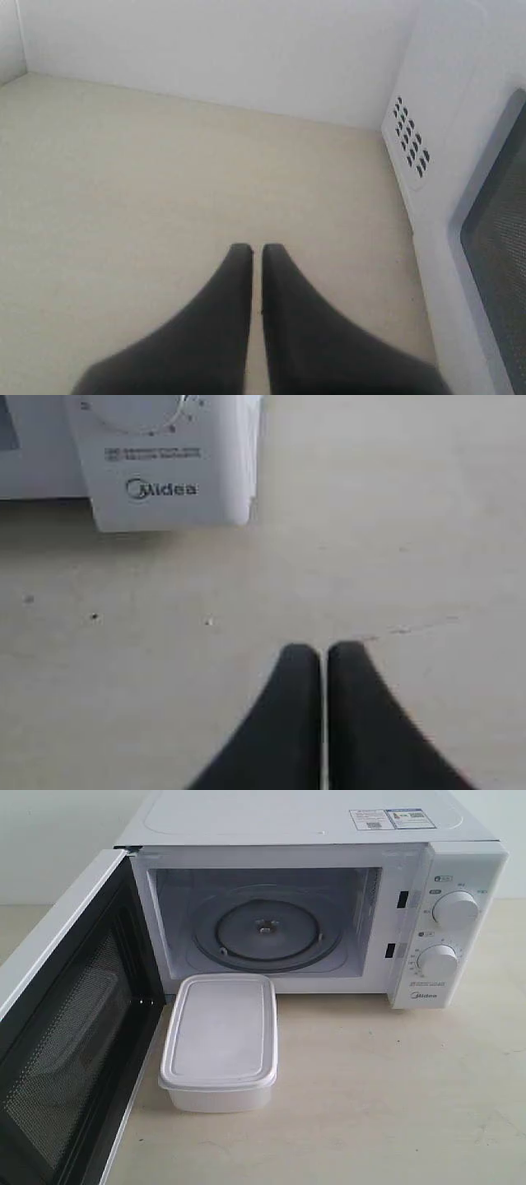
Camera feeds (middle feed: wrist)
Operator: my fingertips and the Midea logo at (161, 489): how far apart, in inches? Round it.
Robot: 11in
